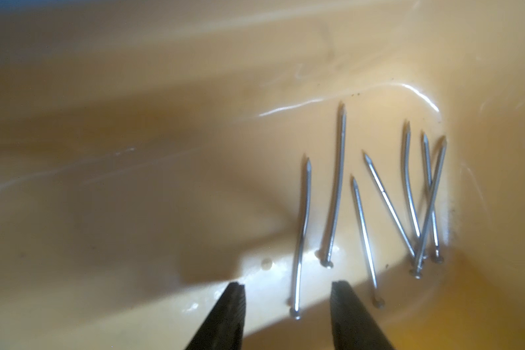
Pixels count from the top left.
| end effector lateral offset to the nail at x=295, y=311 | right: 0.2 in |
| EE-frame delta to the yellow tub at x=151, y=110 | left: 1.9 in; up: 2.7 in; forward: 0.7 in |
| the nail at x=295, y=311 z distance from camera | 4.5 in |
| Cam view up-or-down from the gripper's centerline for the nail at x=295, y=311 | down |
